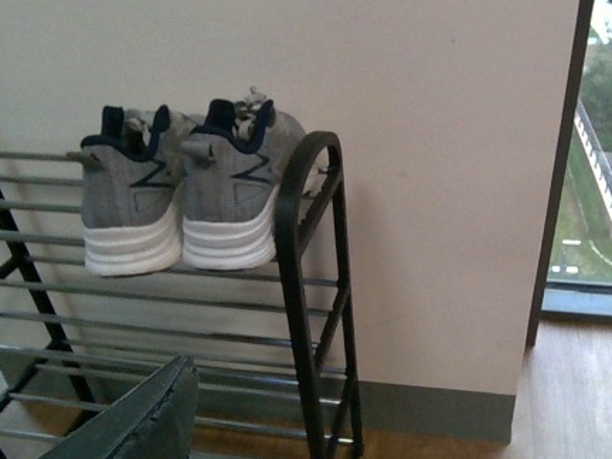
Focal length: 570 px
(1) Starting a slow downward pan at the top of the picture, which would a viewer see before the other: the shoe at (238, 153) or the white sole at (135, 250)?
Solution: the shoe
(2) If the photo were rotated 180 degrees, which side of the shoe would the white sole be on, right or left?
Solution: right
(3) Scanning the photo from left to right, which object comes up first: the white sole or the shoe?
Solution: the white sole
